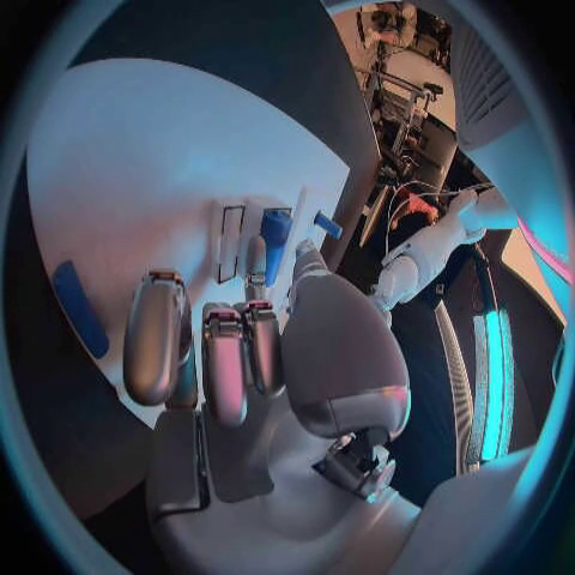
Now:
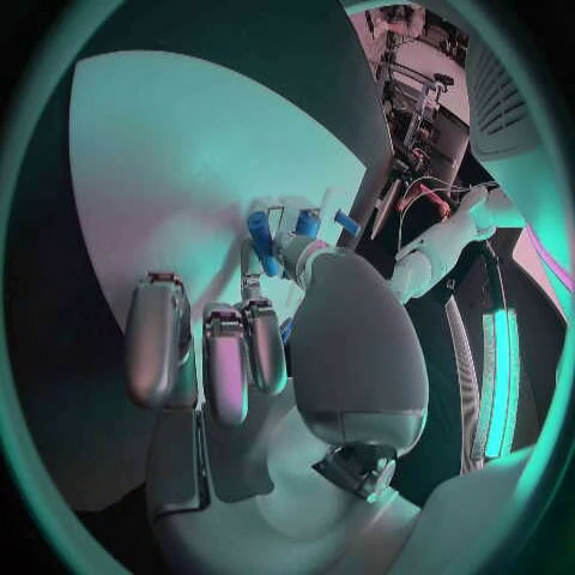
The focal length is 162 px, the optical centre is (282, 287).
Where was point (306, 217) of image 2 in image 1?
[276, 217]
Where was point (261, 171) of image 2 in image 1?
[218, 167]
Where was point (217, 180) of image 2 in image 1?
[165, 177]
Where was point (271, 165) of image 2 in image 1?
[230, 160]
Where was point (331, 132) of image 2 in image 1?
[305, 126]
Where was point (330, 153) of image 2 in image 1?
[304, 150]
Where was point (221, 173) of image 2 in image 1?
[169, 169]
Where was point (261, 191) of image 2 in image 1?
[220, 188]
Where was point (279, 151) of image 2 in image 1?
[240, 144]
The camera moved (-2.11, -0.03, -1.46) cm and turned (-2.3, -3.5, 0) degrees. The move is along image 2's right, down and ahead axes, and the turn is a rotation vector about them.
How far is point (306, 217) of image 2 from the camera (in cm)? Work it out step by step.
Match in image 1: (276, 217)
Lens distortion: too large to triangulate
Depth by eye ≈ 13.9 cm
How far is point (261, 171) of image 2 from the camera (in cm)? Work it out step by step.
Match in image 1: (218, 167)
Lens distortion: too large to triangulate
Depth by eye ≈ 10.4 cm
